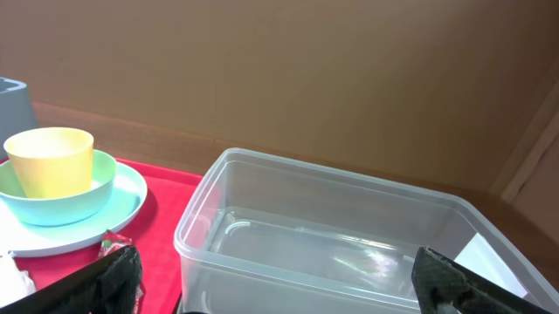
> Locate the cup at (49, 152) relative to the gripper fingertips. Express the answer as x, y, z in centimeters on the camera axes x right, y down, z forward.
(-23.9, -3.9, 19.9)
